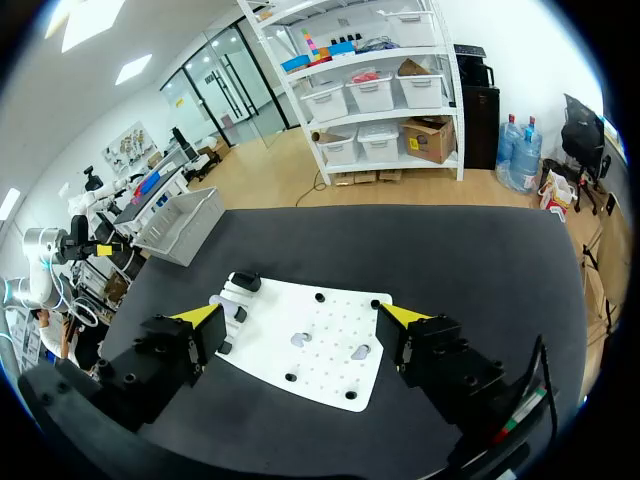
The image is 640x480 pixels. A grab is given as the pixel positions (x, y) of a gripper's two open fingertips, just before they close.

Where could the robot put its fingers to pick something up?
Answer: [[302, 359], [304, 324]]

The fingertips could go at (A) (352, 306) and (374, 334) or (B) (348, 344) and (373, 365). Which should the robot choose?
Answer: B

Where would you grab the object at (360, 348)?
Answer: [[353, 343], [369, 364]]

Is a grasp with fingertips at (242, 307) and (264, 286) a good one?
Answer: No

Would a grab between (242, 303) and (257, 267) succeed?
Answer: Yes

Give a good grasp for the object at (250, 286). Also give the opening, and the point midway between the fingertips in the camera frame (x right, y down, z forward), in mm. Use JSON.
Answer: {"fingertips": [[250, 268], [250, 303]], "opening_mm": 75, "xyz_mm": [-98, 89, 348]}

